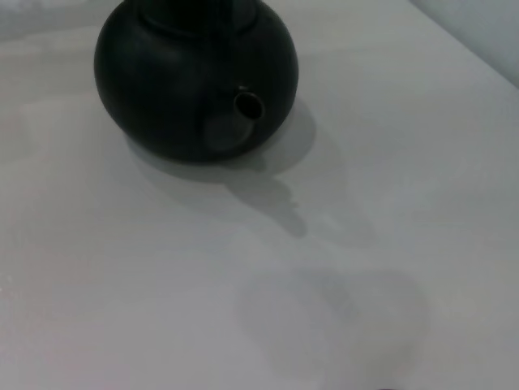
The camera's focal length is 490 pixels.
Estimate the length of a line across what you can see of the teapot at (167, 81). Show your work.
Physical span ≈ 12.0 cm
Endpoints: (96, 81), (297, 81)
Apparent span = 297 - 96 = 201 px
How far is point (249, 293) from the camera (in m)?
0.25
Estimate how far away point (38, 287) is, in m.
0.24
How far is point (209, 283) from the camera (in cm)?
25.3
